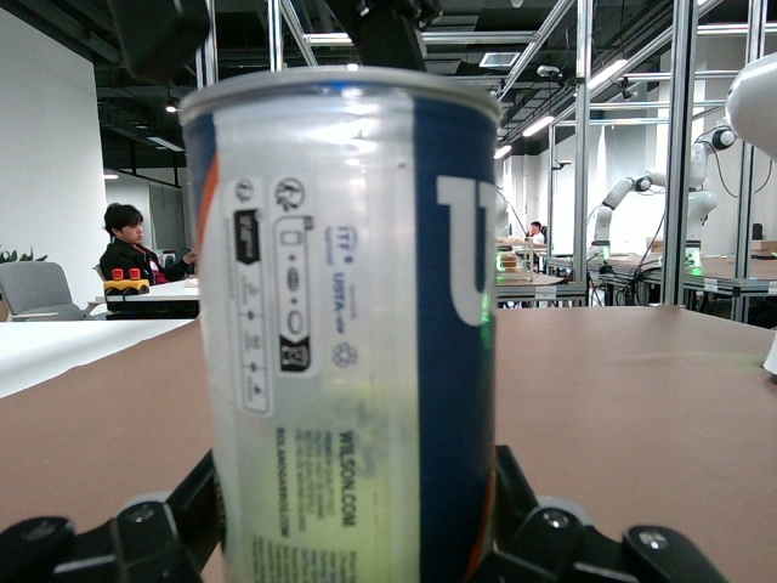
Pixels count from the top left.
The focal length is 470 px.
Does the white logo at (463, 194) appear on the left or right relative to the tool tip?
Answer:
right
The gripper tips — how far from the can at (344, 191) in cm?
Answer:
11.0
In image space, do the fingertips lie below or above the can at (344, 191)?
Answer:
below
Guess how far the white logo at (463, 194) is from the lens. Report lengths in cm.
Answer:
10.1
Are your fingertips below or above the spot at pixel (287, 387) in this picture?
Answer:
below
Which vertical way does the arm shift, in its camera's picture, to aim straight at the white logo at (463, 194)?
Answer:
up
